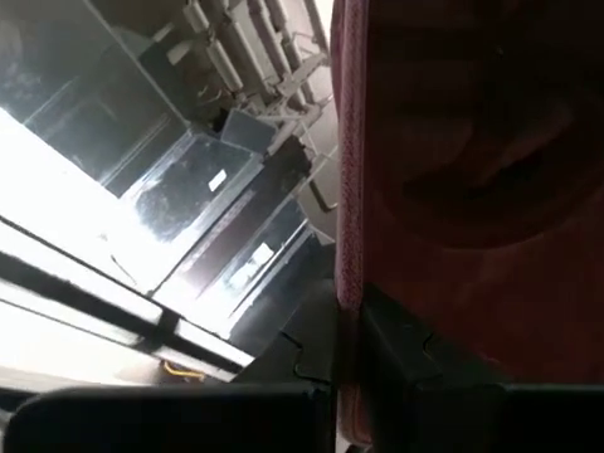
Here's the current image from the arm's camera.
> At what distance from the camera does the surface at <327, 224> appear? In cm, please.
344.9 centimeters
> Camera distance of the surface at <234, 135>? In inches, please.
77.2 inches
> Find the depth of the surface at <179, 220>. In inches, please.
72.9 inches
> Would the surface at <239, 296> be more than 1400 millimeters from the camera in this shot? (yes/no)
yes
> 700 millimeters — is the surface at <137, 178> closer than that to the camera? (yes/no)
no
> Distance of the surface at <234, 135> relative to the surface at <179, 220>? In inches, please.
19.0 inches
